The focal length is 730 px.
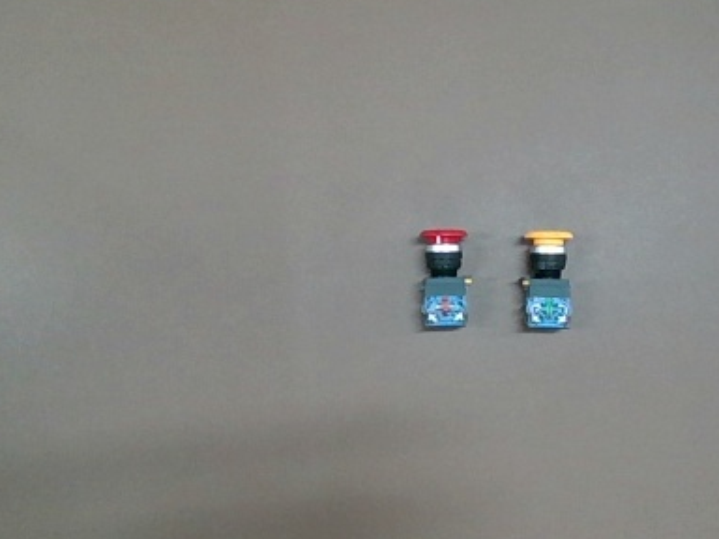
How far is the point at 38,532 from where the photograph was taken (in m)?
0.612

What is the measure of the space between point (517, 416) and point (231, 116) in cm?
34.2

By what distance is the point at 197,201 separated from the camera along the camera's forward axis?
61.8 centimetres

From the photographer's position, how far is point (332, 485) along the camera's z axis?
1.936 feet

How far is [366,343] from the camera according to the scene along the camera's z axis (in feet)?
1.953

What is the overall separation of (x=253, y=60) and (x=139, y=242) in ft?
0.582

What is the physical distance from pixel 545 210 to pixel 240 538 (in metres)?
0.367

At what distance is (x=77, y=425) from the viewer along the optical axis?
61.5 cm

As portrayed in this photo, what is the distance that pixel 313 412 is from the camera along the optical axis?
23.46 inches

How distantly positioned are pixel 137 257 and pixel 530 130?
341 mm

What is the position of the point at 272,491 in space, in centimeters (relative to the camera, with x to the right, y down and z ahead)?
(-7.0, 18.2, 59.5)

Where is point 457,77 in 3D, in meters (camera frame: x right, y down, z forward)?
(0.082, -0.159, 0.602)

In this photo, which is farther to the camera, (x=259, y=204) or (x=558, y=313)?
(x=259, y=204)

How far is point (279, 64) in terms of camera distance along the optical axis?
0.619 meters

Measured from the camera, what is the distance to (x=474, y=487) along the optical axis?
578mm

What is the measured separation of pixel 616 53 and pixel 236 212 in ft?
1.120

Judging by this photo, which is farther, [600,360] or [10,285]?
[10,285]

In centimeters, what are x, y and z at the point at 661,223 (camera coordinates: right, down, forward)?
(24.9, -3.8, 57.7)

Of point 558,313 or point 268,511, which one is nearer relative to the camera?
point 558,313

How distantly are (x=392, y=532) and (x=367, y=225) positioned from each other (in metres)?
0.252

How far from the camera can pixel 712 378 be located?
56.3 cm
